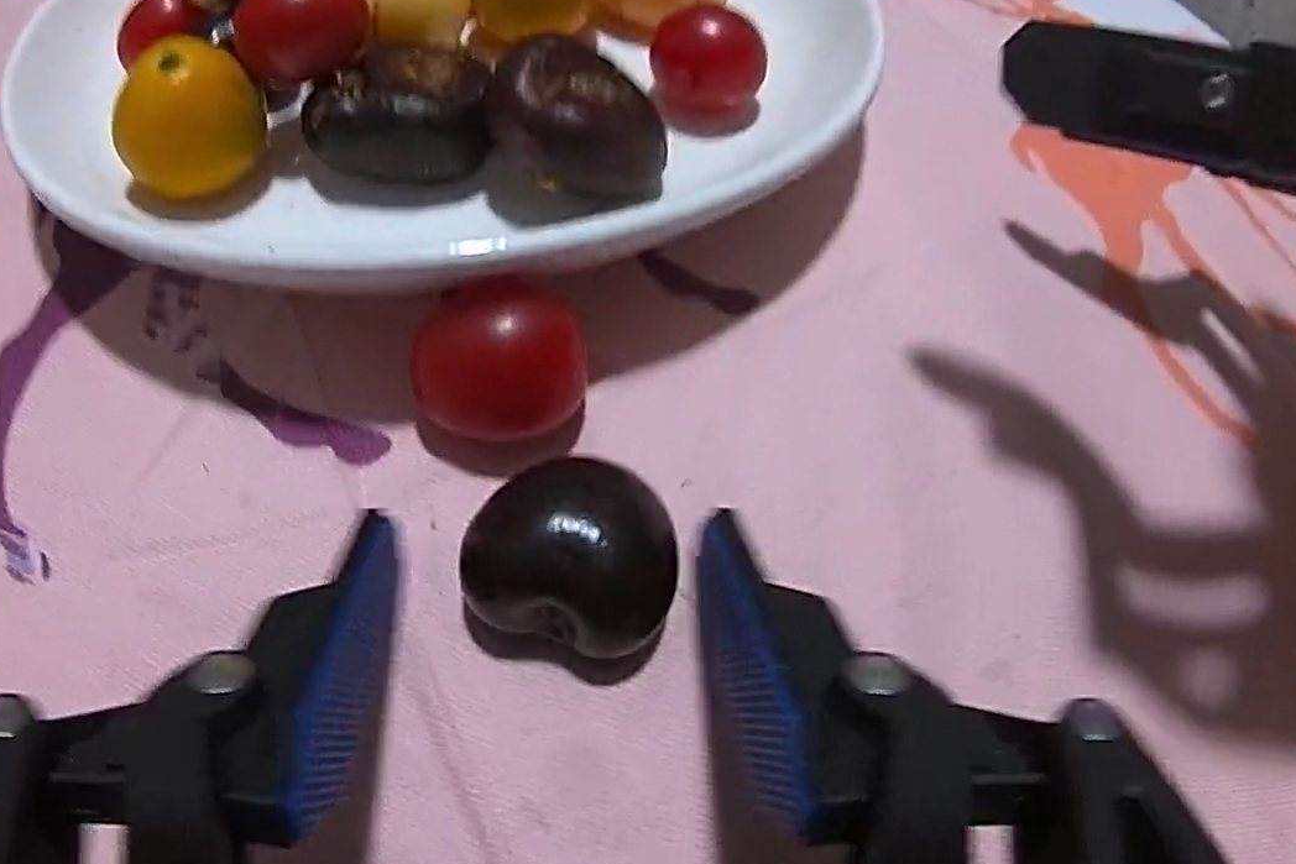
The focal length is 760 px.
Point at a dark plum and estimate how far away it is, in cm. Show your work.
Pixel: (568, 559)
Edge pixels: (471, 521), (677, 586)
Span in pixels = sqrt((677 - 471)^2 + (586 - 521)^2) = 216 px
Actual span ≈ 3.2 cm
Depth = focal length * actual span / span in pixels = 760 * 3.2 / 216 = 11.3 cm
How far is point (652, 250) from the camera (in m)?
0.172
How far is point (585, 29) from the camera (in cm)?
21.7
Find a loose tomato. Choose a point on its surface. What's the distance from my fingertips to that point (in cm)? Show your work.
Where the fingertips would meet: at (543, 540), depth ≈ 13.1 cm
Loose tomato: at (500, 359), depth ≈ 12.6 cm
Ahead = object depth - fingertip depth = 12.6 - 13.1 = -0.5 cm
Right of the fingertips ≈ -0.7 cm
Down from the fingertips ≈ -3.2 cm
Straight-line distance = sqrt(ahead^2 + right^2 + down^2) = sqrt((-0.5)^2 + (-0.7)^2 + (-3.2)^2) = 3.3 cm
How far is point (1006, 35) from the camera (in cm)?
24.4
